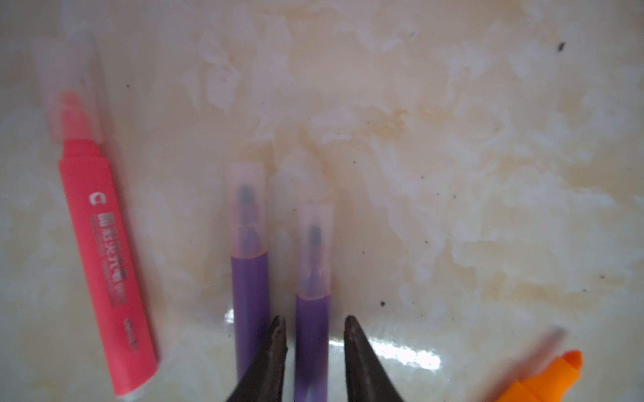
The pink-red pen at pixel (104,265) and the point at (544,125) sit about 19.2 cm from each other.
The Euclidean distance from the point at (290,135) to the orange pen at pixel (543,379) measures 14.7 cm.
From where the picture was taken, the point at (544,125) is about 9.5 cm away.
